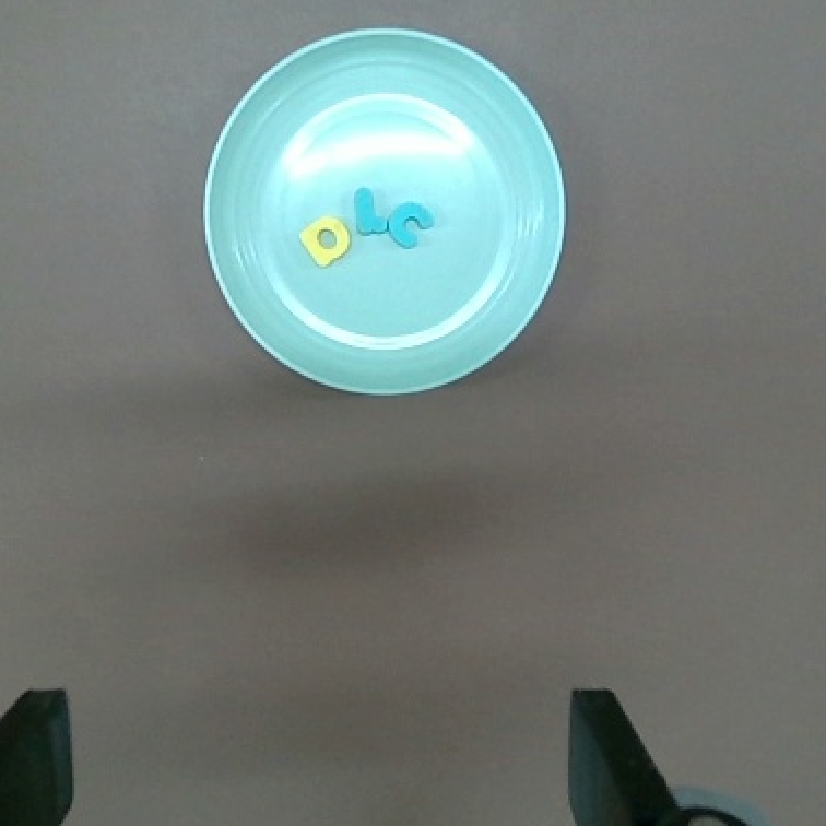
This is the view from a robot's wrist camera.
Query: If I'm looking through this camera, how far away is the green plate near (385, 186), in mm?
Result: Approximately 483 mm.
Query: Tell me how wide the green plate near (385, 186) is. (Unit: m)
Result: Approximately 0.198 m.
